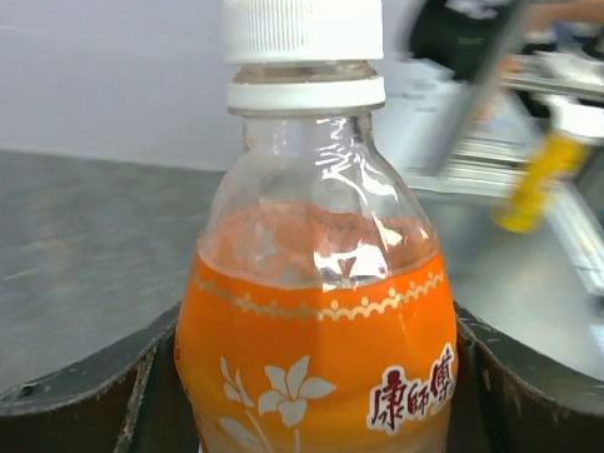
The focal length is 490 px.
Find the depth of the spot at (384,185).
about 91 mm

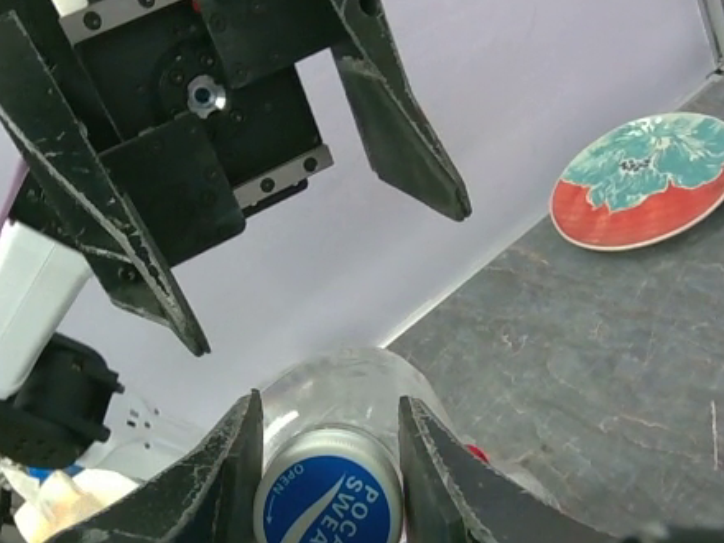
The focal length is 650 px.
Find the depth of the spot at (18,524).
about 939 mm

